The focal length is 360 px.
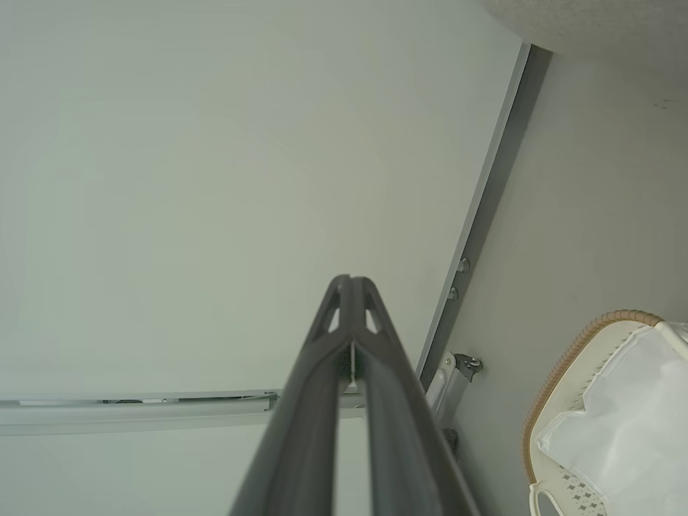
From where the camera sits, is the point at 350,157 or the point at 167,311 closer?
the point at 350,157

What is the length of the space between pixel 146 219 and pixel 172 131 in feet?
0.593

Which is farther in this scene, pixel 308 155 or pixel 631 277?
pixel 308 155

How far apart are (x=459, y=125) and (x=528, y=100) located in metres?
0.188

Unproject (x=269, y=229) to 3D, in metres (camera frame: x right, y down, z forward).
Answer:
(-0.155, -0.060, 0.752)

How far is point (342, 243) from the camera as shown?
0.791 meters

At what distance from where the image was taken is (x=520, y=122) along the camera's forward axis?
0.774 metres

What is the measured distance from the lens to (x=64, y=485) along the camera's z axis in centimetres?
76.6

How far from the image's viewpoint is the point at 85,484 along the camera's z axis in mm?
773

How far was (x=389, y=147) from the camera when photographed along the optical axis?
0.696 m

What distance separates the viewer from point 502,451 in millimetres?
747

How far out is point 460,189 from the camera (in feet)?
2.483

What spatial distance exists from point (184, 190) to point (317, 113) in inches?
11.30

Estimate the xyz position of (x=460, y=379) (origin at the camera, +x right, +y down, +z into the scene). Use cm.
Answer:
(31.6, 32.8, 94.6)

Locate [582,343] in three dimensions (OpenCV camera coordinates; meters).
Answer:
(0.274, 0.098, 0.397)

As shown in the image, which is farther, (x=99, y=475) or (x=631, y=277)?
(x=99, y=475)

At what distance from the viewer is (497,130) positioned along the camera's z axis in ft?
2.309

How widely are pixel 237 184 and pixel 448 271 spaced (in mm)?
518

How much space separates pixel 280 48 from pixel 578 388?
66.1 cm

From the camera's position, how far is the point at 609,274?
21.14 inches

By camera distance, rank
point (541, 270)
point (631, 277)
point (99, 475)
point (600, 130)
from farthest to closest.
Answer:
point (99, 475), point (541, 270), point (600, 130), point (631, 277)

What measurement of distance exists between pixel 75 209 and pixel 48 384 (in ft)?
1.706

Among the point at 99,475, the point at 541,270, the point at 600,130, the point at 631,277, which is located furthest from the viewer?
the point at 99,475
